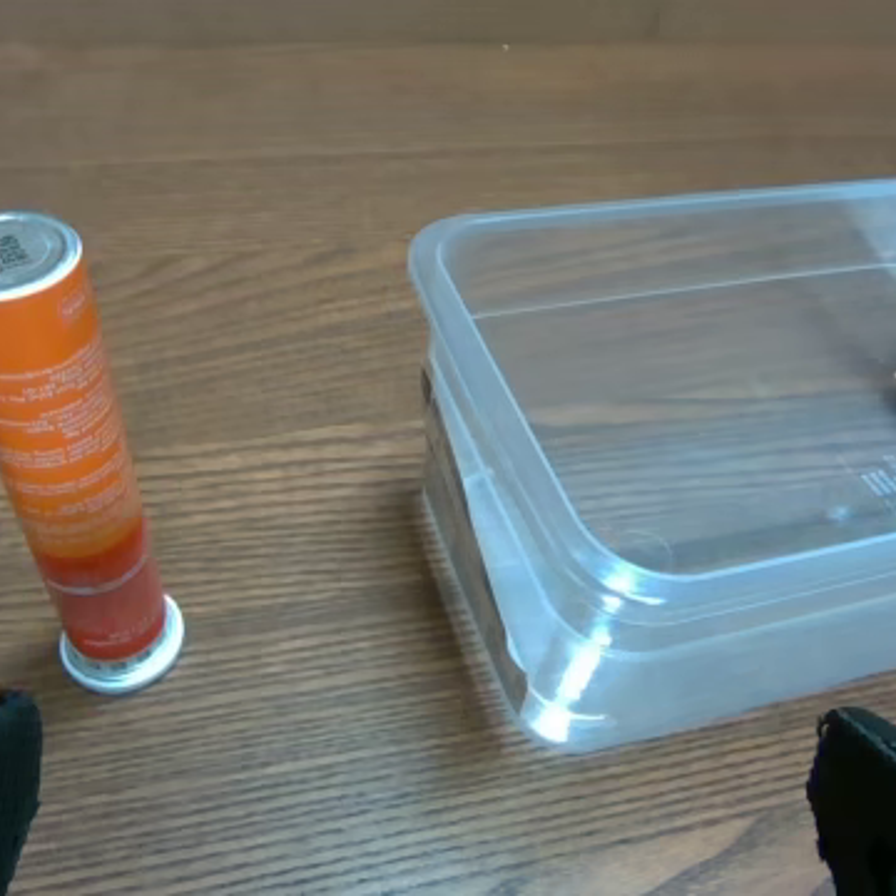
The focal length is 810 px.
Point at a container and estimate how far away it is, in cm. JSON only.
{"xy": [732, 536], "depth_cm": 28.8}
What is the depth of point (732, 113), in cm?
53.7
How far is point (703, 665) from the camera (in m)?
0.21
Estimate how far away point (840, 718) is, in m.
0.09
